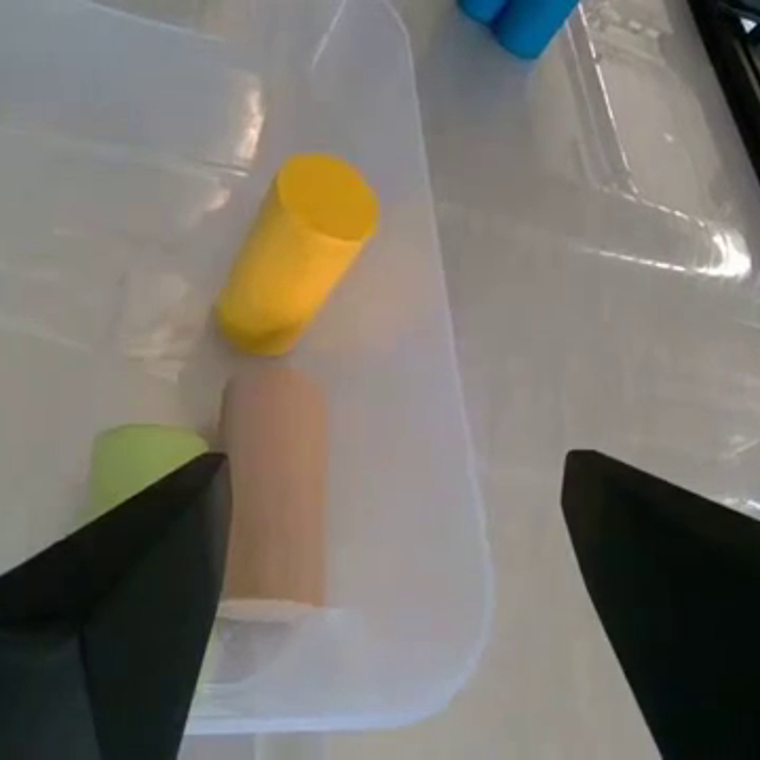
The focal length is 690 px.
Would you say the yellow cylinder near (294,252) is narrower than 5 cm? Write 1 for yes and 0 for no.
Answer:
1
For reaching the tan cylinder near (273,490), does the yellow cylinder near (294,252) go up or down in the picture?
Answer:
Down.
